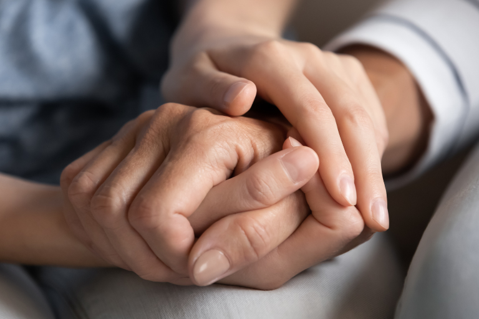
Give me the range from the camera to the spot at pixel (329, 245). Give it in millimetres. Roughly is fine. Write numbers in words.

one hundred seventy-four millimetres

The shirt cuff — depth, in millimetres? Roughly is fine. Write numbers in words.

two hundred forty-eight millimetres

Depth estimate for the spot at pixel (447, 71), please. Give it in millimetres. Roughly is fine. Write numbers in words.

two hundred fifty-four millimetres

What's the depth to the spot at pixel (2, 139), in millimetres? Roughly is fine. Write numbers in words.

two hundred eighty millimetres

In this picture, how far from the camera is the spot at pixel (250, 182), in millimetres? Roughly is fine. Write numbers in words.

one hundred sixty-five millimetres

